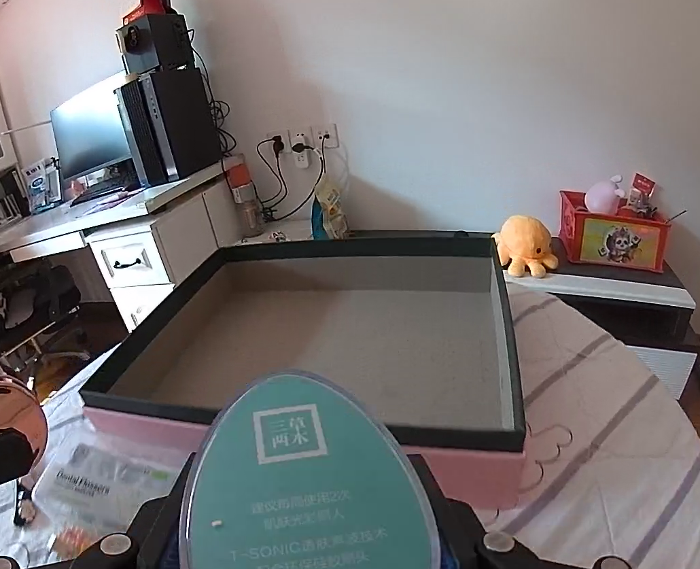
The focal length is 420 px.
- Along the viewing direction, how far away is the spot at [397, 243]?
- 39.0 cm
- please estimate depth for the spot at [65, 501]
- 16.0 cm
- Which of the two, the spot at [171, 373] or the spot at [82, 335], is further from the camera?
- the spot at [82, 335]
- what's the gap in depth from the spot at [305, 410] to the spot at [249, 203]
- 133.9 cm
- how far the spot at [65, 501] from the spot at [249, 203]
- 135.0 cm
